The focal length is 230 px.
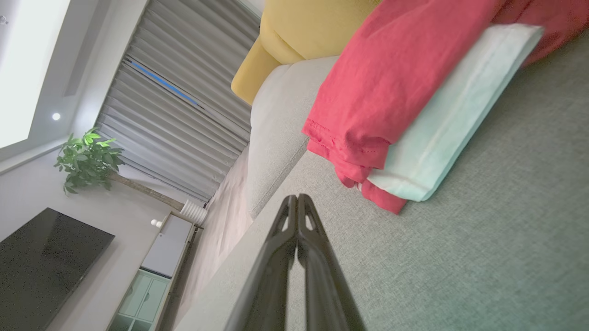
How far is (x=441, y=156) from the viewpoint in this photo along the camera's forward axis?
0.503ft

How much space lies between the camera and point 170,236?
2.647 meters

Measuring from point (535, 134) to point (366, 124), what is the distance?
0.098 meters

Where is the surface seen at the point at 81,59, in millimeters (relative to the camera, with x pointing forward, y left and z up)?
(2685, 2657, 1556)

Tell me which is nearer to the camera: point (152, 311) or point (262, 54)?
point (152, 311)

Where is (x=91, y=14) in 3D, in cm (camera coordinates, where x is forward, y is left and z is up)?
(241.7, 230.8, 193.2)

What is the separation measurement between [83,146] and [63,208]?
78.7 cm

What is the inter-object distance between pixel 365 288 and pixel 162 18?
154.64 inches

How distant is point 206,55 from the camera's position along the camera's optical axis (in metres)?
3.127

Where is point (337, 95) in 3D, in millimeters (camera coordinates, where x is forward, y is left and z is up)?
(217, -41, 84)

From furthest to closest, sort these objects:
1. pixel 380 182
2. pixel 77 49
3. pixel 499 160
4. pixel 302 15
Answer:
1. pixel 77 49
2. pixel 302 15
3. pixel 380 182
4. pixel 499 160

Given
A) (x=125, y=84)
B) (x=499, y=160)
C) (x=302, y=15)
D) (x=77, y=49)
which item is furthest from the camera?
(x=125, y=84)

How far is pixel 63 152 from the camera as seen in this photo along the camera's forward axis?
8.757ft

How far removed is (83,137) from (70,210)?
944 mm

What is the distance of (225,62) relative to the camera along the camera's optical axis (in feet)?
10.478

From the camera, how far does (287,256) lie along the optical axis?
73 millimetres

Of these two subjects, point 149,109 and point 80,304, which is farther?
point 149,109

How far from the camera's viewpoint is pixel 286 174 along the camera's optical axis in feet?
1.975

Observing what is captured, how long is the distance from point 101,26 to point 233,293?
3922 mm

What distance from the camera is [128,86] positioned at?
10.323 feet

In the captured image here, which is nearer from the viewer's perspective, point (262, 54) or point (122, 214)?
point (262, 54)

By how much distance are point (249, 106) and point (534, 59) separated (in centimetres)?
365.3

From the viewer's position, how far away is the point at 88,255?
7.125ft
